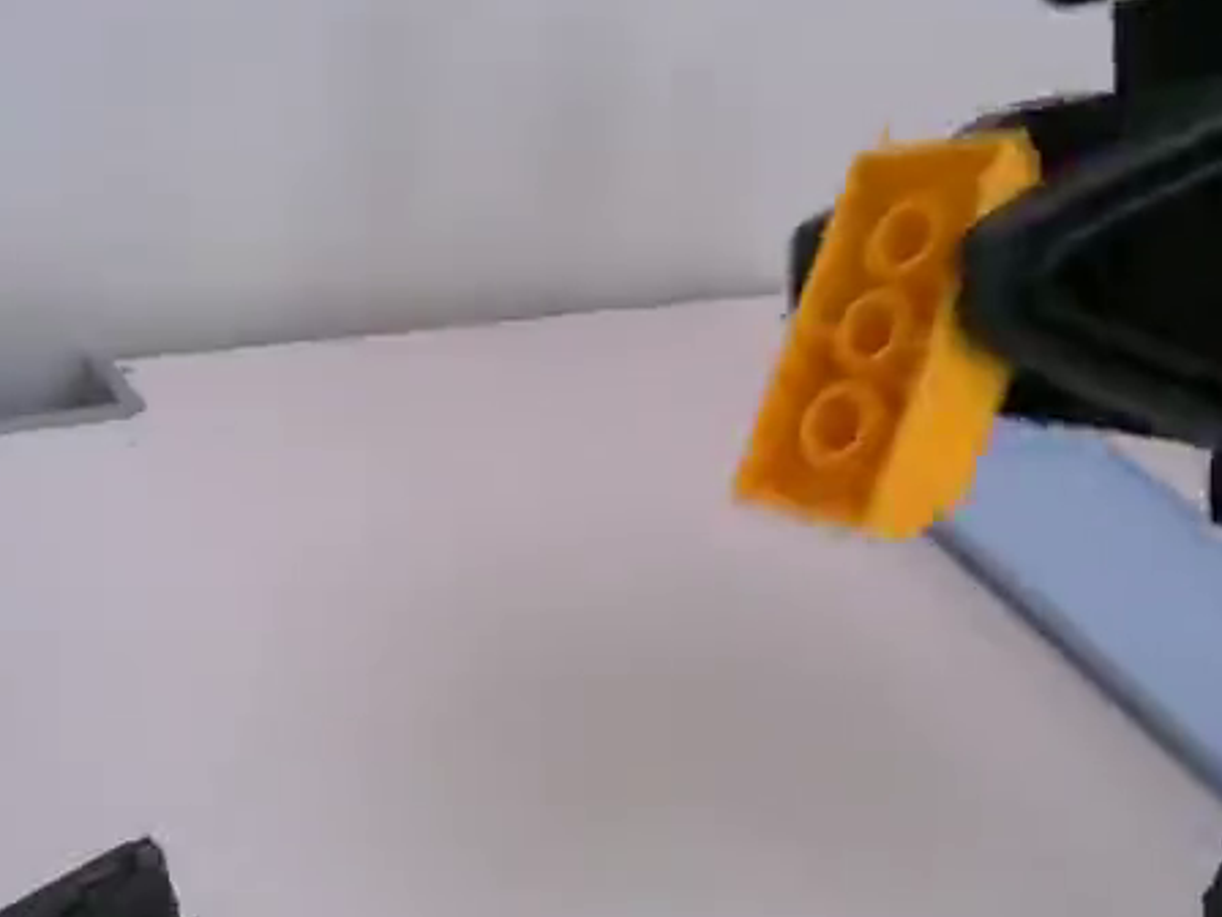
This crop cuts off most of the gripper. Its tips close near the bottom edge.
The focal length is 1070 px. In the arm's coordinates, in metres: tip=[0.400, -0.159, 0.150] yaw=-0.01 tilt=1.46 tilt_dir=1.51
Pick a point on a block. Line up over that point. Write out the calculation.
Block: at (868, 350)
Going straight down, the gripper lands: below the image
Offset right in the image ≈ 0.020 m
Offset up in the image ≈ 0.091 m
Image right, in the arm's axes = (cos(yaw), sin(yaw)) = (cos(-0.01), sin(-0.01)) = (1.000, -0.010)
Image up, in the arm's axes = (-sin(yaw), cos(yaw)) = (0.010, 1.000)
Move = offset right × image right + offset up × image up = 0.020 × (1.000, -0.010) + 0.091 × (0.010, 1.000) = (0.021, 0.091) m
New position = tip + move = (0.400, -0.159) + (0.021, 0.091) = (0.421, -0.068) m
Length of the move = √(0.021² + 0.091²) = 0.093 m
Lined up already (within 0.02 m)? 0.093 ≥ 0.02, so no
